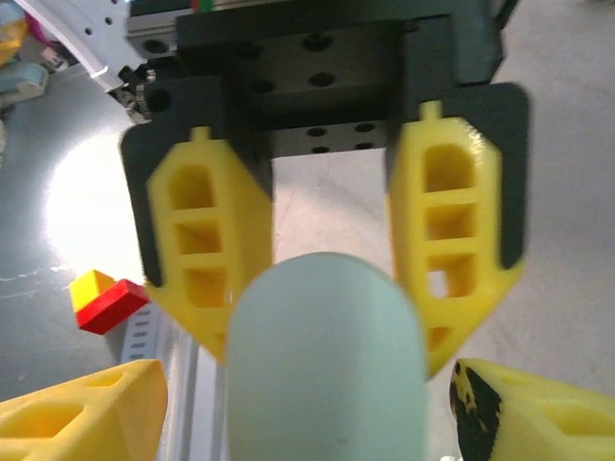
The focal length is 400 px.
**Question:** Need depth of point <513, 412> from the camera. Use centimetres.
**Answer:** Estimated at 6.7 cm.

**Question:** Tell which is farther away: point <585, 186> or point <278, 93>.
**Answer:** Point <585, 186> sits farther back.

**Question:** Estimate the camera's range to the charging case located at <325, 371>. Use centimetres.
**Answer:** Around 6.9 cm.

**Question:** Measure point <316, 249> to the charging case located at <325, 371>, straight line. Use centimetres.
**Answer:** Somewhere around 30.9 cm.

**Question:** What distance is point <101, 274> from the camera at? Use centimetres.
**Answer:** Estimated at 42.2 cm.

